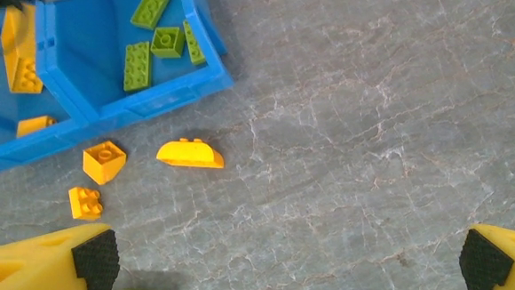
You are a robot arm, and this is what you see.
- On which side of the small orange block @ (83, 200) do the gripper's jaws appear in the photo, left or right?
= right
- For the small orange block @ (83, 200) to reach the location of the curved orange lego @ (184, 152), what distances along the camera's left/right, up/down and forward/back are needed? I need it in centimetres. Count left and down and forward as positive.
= [-10.9, -5.2, -0.8]
